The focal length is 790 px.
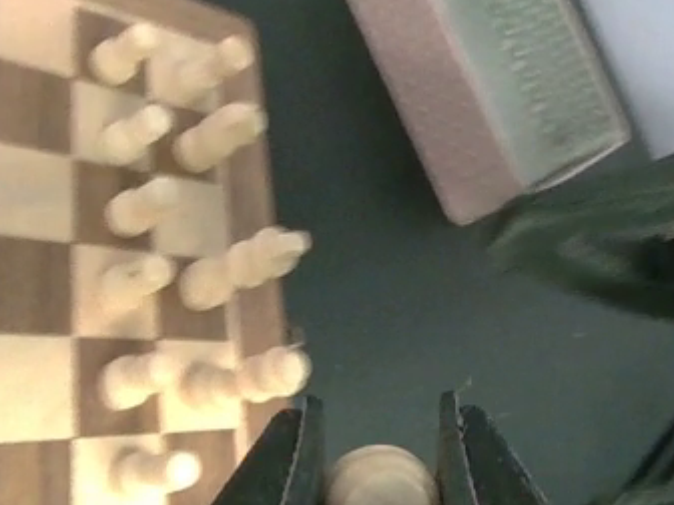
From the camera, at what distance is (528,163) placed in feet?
1.76

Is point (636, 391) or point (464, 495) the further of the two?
point (636, 391)

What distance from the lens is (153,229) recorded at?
283 millimetres

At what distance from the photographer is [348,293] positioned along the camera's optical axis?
378mm

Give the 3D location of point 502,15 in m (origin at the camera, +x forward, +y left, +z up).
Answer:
(0.564, -0.122, 0.175)

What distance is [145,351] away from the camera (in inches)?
10.56

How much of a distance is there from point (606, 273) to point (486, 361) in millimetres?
274

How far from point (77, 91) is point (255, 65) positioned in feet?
0.29

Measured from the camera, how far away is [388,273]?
401 mm

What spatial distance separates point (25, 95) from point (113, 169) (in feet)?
0.12

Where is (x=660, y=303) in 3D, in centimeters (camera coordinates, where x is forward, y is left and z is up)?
(18.3, -7.6, -1.2)

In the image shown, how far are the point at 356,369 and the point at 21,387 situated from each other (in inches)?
6.48

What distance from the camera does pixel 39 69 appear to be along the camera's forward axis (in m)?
0.27

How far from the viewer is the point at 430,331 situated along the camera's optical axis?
41.1 centimetres

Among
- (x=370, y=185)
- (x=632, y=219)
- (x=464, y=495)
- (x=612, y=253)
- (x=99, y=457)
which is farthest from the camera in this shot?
(x=370, y=185)

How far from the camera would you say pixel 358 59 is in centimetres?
43.7

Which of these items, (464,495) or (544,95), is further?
(544,95)

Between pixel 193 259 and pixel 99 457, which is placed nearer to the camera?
pixel 99 457

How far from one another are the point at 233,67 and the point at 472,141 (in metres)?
0.18

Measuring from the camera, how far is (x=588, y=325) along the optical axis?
52.6 centimetres

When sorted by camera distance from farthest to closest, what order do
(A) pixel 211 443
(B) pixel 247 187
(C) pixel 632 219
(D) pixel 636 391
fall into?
1. (D) pixel 636 391
2. (B) pixel 247 187
3. (A) pixel 211 443
4. (C) pixel 632 219

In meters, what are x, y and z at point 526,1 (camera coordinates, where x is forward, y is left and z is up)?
(0.553, -0.138, 0.183)

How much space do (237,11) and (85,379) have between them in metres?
0.21
